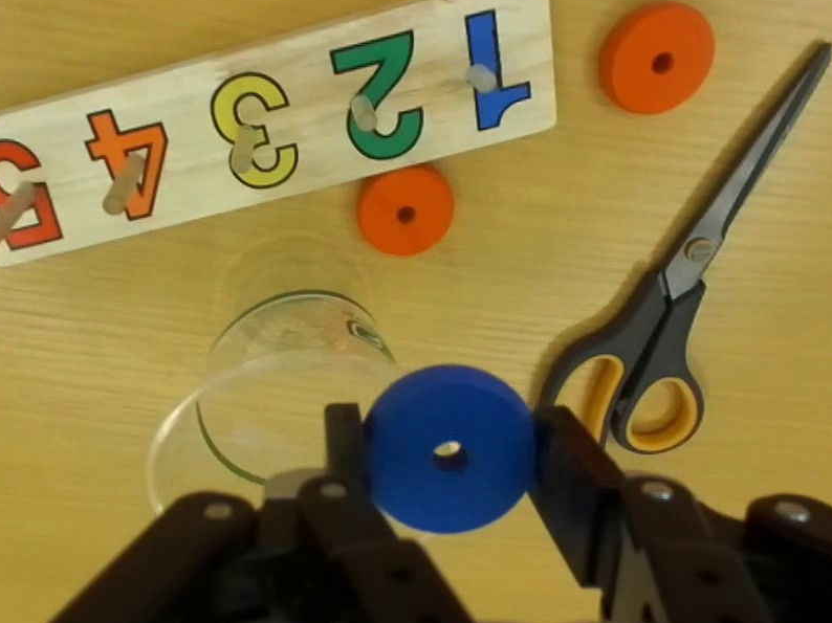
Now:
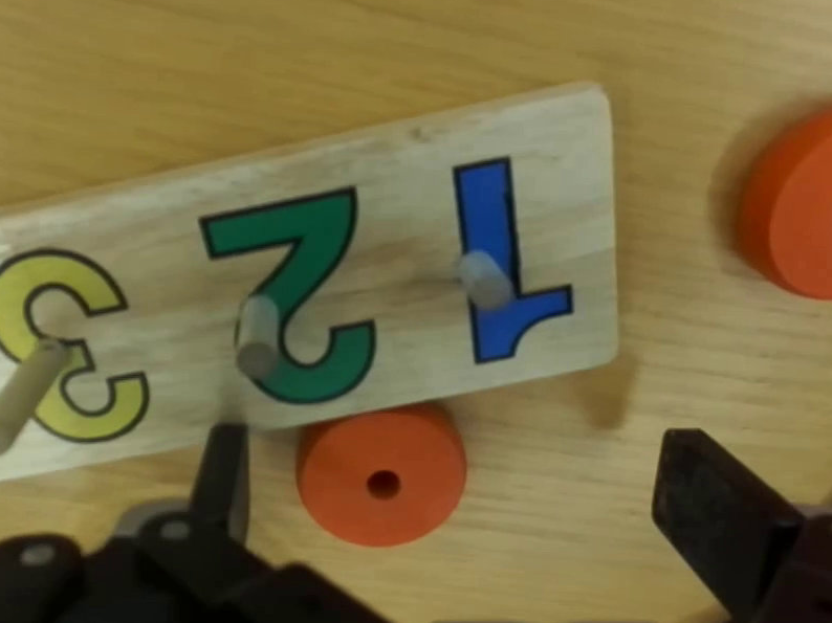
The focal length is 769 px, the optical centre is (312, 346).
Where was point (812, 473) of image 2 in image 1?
[657, 219]
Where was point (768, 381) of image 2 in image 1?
[628, 162]
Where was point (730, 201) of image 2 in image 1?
[600, 55]
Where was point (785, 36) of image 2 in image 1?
out of view
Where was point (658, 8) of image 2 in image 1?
out of view
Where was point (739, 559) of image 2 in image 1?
on the gripper
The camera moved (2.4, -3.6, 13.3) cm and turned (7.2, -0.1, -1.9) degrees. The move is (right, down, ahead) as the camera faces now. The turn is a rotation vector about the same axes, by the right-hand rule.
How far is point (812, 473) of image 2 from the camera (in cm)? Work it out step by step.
Same point in image 1: (657, 219)
Lens distortion: small
Corrected for the turn = (657, 219) rotated by (-7.2, 0.1, 1.9) degrees = (657, 328)
Shift in x = 657 - 812 = -155 px
Pixels from centre = 657 - 312 = 345 px
Depth = (focal length · move right - pixels from centre · move ahead) / shift = (769 · 2.4 - 345 · 13.3) / (-155) = (1845.6 - 4588.5) / (-155) = -2742.9 / (-155) = 17.7 cm
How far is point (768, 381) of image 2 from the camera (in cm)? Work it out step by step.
Same point in image 1: (628, 162)
Lens distortion: small
Corrected for the turn = (628, 162) rotated by (-7.2, 0.1, 1.9) degrees = (627, 272)
Shift in x = 627 - 768 = -141 px
Pixels from centre = 627 - 312 = 315 px
Depth = (focal length · move right - pixels from centre · move ahead) / shift = (769 · 2.4 - 315 · 13.3) / (-141) = (1845.6 - 4189.5) / (-141) = -2343.9 / (-141) = 16.6 cm
